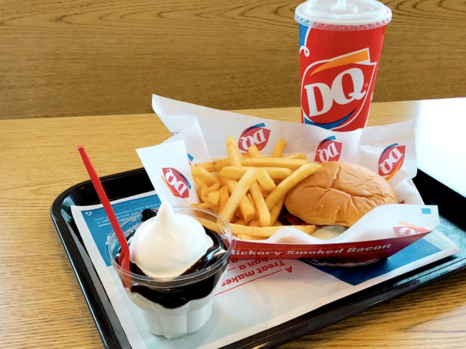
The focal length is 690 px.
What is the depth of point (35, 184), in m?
0.78
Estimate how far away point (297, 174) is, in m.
0.67
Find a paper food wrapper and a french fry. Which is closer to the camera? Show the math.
Paper food wrapper: at (317, 149), depth ≈ 76.2 cm
French fry: at (267, 230), depth ≈ 62.1 cm
Comparison: 62.1 < 76.2
Closer: french fry
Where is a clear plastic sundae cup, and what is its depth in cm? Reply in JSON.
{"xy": [181, 290], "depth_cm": 52.6}
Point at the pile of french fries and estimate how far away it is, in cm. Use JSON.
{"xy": [251, 187], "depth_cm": 66.5}
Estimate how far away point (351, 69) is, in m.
0.74
